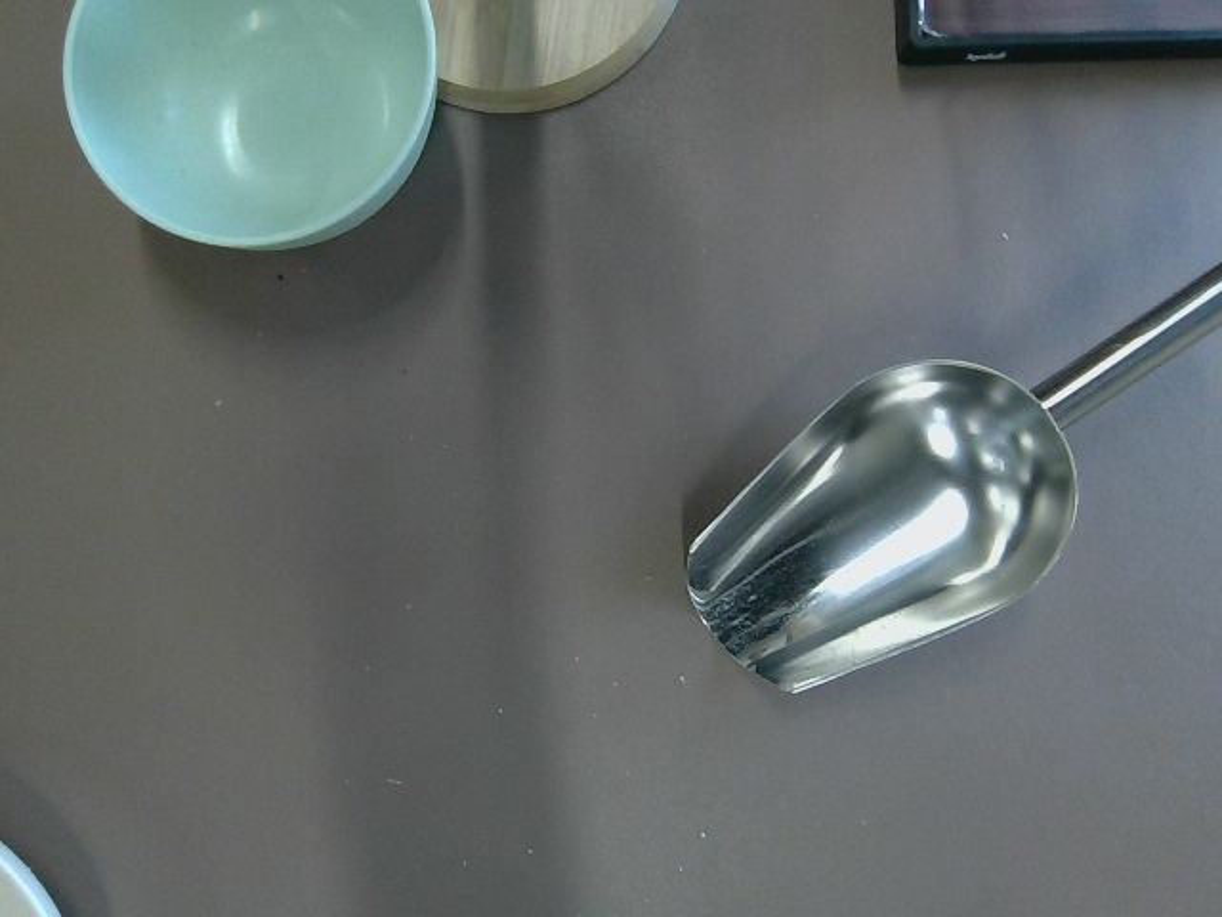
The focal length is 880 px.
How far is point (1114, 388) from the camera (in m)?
0.32
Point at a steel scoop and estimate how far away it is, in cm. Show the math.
Position in the image: (919, 507)
Endpoints: (926, 363), (1025, 590)
Span in the image = sqrt((1025 - 926)**2 + (590 - 363)**2) = 248 px
Actual span ~ 9.1 cm
Distance from the camera = focal length * actual span / span in the image = 880 * 9.1 / 248 = 32.3 cm
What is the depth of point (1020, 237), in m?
0.37
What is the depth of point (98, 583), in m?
0.36
